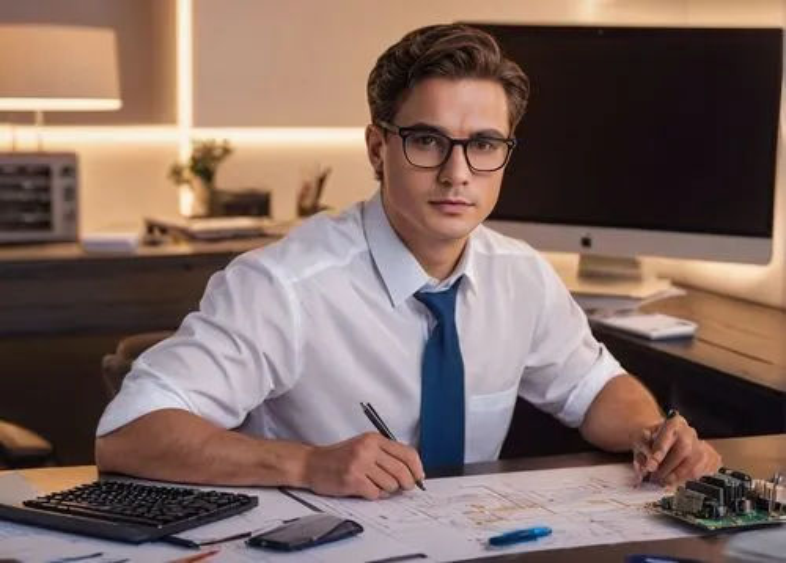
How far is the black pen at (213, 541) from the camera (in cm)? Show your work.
Edge pixels: (161, 540), (250, 536)
Physical size across the line of sight ≈ 9.0 cm
Size in the image = √((250 - 161)² + (540 - 536)²) = 89 px
Focal length ≈ 1860 px
Depth = focal length × physical size / size in the image = 1860 × 9.0 / 89 = 188.1 cm
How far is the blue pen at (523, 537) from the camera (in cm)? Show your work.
Edge pixels: (487, 541), (552, 530)
Physical size across the line of sight ≈ 6.8 cm
Size in the image = √((552 - 487)² + (541 - 530)²) = 66 px
Depth = focal length × physical size / size in the image = 1860 × 6.8 / 66 = 191.6 cm
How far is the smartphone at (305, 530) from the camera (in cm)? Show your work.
Edge pixels: (249, 546), (354, 520)
Physical size across the line of sight ≈ 10.9 cm
Size in the image = √((354 - 249)² + (546 - 520)²) = 108 px
Depth = focal length × physical size / size in the image = 1860 × 10.9 / 108 = 187.7 cm
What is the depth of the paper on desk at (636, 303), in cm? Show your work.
Edge pixels: (576, 301), (686, 293)
Physical size across the line of sight ≈ 19.7 cm
Size in the image = √((686 - 576)² + (301 - 293)²) = 110 px
Depth = focal length × physical size / size in the image = 1860 × 19.7 / 110 = 333.1 cm
